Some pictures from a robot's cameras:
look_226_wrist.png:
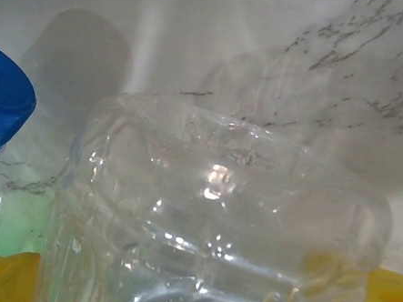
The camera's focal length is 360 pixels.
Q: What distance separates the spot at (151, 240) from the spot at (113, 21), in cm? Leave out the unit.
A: 6.7
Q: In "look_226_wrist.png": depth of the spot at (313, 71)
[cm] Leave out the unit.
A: 9.7
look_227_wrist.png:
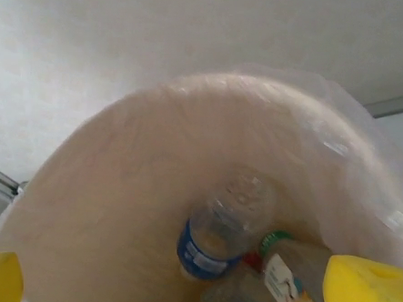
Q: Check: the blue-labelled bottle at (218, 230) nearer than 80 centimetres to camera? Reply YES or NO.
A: YES
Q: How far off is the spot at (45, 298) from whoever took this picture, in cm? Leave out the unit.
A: 26.6
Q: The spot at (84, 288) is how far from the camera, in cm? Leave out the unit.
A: 29.9
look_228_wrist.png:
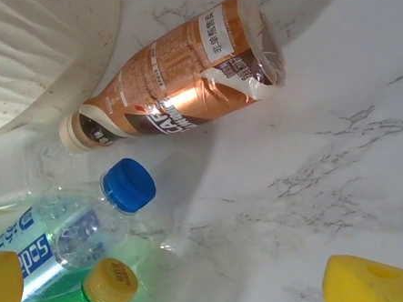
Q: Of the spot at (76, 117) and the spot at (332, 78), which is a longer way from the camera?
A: spot at (76, 117)
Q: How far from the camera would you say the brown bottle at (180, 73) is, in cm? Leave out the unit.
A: 18.9
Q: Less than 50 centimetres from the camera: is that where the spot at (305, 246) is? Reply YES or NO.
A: YES
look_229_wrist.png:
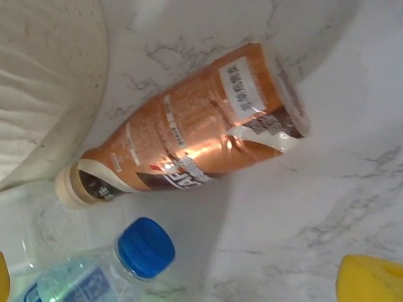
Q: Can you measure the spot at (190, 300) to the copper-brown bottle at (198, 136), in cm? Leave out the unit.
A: 11.4
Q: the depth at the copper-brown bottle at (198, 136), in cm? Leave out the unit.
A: 17.6
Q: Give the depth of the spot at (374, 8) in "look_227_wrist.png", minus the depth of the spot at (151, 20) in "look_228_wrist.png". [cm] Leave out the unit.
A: 13.8
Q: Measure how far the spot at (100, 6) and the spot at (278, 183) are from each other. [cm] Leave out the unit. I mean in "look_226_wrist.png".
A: 7.5
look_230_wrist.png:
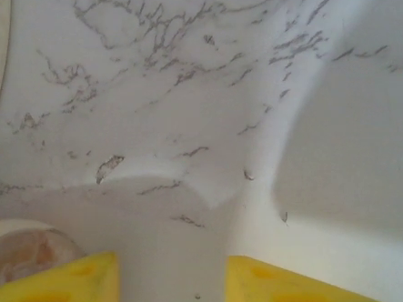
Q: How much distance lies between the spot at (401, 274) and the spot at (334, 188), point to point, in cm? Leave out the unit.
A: 2.4
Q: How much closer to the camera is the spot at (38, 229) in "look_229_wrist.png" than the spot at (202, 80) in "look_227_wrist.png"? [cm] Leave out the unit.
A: 3.5
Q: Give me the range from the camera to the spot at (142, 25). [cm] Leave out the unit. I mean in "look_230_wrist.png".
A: 11.4
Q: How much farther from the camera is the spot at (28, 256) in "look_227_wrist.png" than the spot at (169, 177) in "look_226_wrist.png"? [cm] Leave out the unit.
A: 15.6
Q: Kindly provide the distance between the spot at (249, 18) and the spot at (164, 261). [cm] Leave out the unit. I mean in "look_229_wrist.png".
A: 16.0
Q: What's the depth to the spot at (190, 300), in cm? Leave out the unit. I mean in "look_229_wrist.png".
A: 22.9
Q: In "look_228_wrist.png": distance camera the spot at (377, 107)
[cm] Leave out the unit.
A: 20.1
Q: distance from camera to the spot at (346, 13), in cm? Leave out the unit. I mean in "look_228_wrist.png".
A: 21.4
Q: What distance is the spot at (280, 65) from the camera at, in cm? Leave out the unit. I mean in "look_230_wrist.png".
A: 9.8
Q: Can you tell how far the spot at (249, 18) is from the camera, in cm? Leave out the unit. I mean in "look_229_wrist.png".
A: 23.3
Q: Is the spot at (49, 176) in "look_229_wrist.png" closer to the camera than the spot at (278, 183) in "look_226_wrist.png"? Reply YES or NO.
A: NO
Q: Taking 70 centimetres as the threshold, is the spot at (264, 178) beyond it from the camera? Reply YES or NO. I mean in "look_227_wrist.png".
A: NO
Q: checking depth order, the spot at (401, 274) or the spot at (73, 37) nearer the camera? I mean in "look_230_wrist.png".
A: spot at (401, 274)
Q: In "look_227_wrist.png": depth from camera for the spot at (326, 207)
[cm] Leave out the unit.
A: 27.6
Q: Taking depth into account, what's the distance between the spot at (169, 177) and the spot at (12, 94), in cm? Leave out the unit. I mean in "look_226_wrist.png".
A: 4.9
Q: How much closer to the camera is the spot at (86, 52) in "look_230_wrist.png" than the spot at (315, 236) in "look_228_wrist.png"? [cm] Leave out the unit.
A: 8.3
